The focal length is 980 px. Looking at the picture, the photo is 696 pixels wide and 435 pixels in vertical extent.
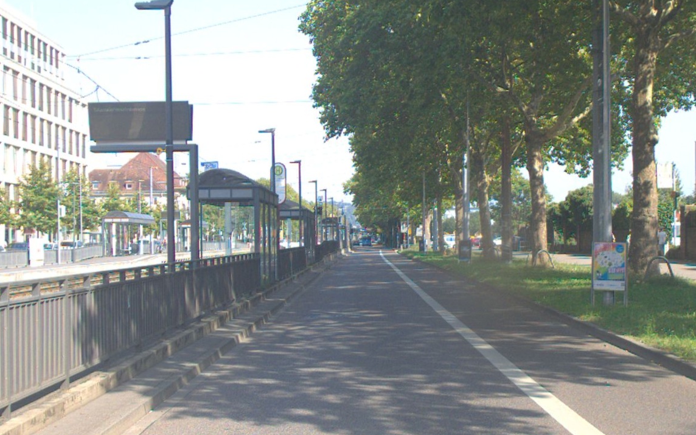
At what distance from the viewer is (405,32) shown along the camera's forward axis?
3534cm

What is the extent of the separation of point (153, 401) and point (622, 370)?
5202 millimetres

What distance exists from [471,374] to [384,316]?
8129mm

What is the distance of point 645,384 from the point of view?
32.5ft

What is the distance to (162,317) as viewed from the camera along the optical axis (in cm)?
1268

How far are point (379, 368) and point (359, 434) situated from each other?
13.0 feet

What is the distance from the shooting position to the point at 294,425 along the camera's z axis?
8042 mm

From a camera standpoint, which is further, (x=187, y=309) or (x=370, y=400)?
(x=187, y=309)

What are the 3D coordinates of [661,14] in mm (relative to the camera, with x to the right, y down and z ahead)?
(7668, -4726, 23850)

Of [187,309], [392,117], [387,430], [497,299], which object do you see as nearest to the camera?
[387,430]

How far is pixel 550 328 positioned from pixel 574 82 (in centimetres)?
2853

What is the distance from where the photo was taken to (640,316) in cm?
1583

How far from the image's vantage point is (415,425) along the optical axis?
798 centimetres

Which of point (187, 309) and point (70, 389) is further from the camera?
point (187, 309)

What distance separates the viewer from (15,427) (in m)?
6.96

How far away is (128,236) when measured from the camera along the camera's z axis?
73442mm

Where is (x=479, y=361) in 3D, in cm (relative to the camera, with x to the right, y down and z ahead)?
(163, 169, 1203)

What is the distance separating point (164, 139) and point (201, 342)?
12.9 ft

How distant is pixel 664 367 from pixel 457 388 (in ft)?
9.05

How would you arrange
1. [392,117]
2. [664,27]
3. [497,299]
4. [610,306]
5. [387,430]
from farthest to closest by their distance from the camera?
[392,117] → [664,27] → [497,299] → [610,306] → [387,430]

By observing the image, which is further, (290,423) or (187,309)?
(187,309)

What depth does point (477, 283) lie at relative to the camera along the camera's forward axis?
96.7 feet

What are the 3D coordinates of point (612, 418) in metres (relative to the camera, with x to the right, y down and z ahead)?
(2.19, 1.59, 8.04)
